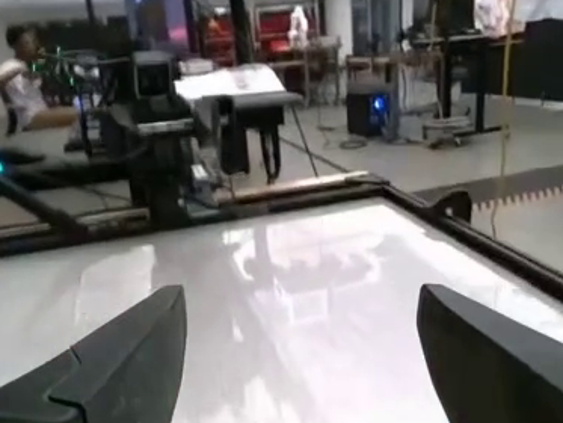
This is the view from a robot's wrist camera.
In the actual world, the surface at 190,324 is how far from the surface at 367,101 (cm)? 493.0 centimeters
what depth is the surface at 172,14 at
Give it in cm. 107.3 centimeters
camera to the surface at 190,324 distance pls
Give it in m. 0.501 meters
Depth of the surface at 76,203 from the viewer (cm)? 101.1 centimeters
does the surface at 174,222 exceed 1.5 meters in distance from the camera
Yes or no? no
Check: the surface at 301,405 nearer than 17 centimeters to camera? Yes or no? no
